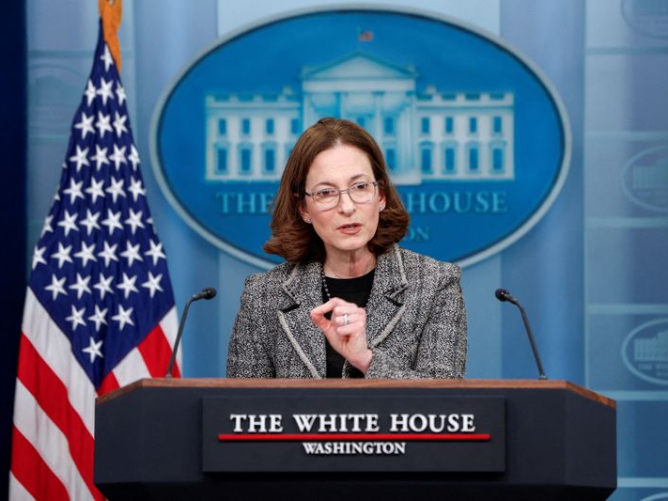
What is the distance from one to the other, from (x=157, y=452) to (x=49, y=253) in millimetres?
4177

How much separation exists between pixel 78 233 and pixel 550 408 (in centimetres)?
444

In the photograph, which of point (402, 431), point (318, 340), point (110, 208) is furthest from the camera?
point (110, 208)

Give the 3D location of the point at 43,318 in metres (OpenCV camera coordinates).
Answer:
(-1.07, 0.25, 7.79)

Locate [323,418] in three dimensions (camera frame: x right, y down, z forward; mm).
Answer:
(-18, 299, 3748)

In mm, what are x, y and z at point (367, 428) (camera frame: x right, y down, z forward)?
(60, 316, 3746)

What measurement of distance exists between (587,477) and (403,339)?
1.24 metres

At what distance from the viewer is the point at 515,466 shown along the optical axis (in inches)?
147

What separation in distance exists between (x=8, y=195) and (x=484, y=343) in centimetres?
199

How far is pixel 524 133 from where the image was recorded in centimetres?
851

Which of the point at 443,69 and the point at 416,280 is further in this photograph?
the point at 443,69

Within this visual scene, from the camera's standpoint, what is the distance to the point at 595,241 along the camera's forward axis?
336 inches

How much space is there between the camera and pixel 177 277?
28.2 ft

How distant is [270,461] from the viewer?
3737mm

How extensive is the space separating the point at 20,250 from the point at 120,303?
69 cm

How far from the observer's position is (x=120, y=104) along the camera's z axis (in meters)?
8.17

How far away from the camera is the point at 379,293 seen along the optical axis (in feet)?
16.8

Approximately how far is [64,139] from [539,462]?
524 cm

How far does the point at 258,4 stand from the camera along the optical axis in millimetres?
8705

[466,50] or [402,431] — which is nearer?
[402,431]

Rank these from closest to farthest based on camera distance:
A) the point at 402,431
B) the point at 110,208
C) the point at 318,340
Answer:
the point at 402,431 < the point at 318,340 < the point at 110,208

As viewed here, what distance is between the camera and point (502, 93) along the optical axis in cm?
855
